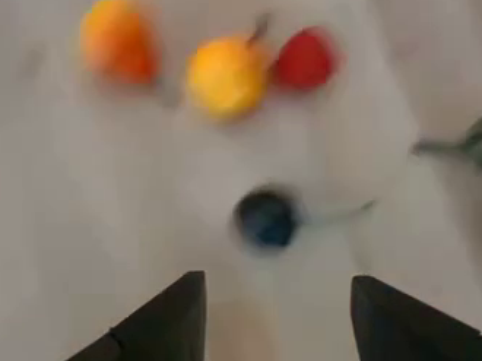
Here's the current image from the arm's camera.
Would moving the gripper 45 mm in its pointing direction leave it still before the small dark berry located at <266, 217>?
yes
